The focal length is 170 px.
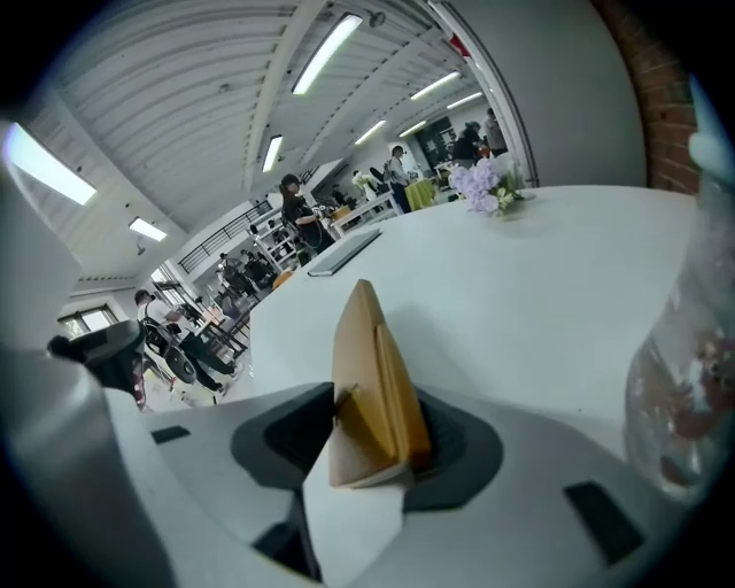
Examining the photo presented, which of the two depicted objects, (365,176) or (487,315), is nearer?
(487,315)

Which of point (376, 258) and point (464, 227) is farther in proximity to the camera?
point (376, 258)

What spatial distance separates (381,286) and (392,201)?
194.6 cm

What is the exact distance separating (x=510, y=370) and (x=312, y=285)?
436 mm

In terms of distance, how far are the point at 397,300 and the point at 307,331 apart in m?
0.153

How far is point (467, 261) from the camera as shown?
19.5 centimetres

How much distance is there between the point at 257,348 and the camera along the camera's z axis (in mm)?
313

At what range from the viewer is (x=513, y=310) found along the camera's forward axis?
0.115 metres

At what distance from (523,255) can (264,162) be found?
14.049 ft

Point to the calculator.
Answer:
(373, 391)

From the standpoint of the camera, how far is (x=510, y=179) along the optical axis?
0.208 meters

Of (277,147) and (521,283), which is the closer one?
(521,283)

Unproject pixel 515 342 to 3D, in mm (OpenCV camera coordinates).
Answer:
(101, 32, 98)

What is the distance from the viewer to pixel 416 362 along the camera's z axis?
13.2cm

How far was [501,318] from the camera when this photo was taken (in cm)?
11.8

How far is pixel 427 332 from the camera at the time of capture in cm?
14.8

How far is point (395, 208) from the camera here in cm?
188.4

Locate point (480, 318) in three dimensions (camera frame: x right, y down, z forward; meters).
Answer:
(0.092, 0.018, 0.129)
